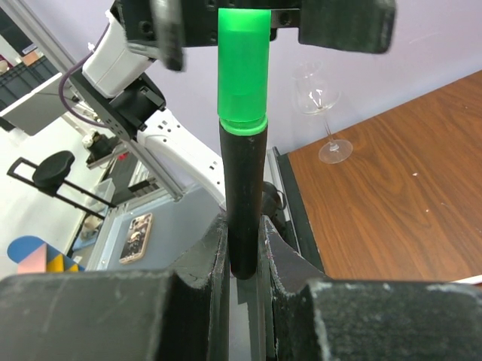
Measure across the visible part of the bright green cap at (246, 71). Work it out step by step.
Real span ≈ 1.4 cm
Edges: (218, 71), (267, 72)
Span in pixels = √((267 - 218)² + (72 - 71)²) = 49 px
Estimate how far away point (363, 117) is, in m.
0.760
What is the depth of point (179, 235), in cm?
73.9
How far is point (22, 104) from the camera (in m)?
0.908
